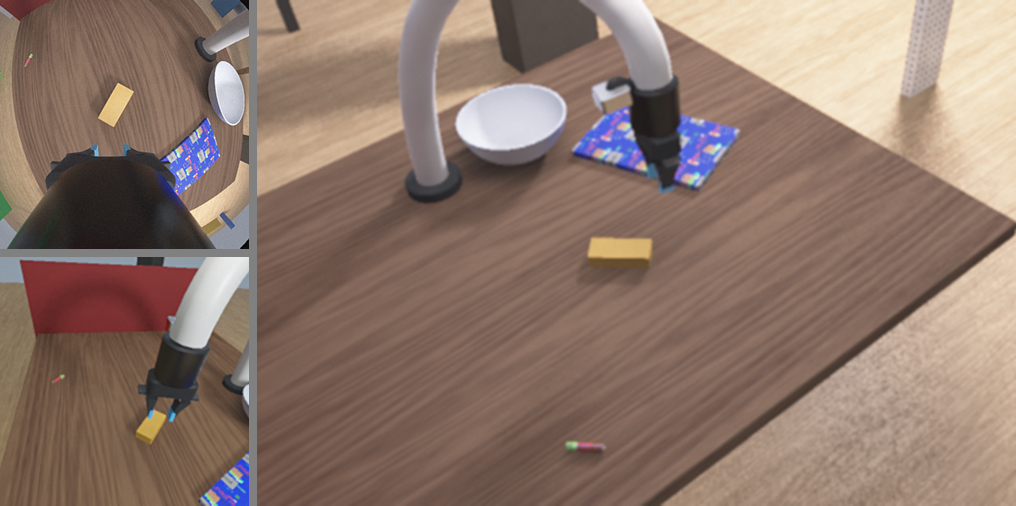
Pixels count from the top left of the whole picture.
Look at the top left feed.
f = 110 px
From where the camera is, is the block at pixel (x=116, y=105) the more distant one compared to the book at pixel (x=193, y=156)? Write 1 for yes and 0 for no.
0
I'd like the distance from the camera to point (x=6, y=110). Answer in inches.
31.8 inches, roughly.
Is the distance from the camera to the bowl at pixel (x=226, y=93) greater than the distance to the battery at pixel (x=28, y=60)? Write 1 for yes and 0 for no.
1
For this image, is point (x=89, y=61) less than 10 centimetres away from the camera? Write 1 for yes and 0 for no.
0
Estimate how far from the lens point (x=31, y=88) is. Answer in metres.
Roughly 0.230 metres from the viewpoint.
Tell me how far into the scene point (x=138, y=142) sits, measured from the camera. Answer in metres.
Maybe 0.265 metres.
